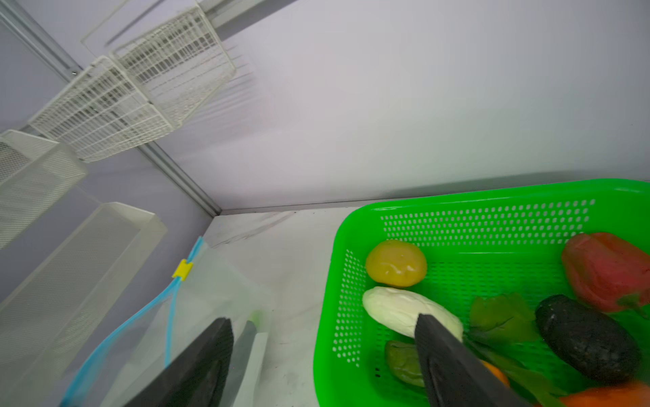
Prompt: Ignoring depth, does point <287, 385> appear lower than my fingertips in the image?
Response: yes

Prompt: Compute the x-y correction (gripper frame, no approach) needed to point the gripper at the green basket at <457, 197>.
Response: 19.2 centimetres right; 5.5 centimetres down

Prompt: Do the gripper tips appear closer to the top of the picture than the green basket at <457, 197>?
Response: no

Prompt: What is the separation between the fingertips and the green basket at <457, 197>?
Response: around 29.6 centimetres

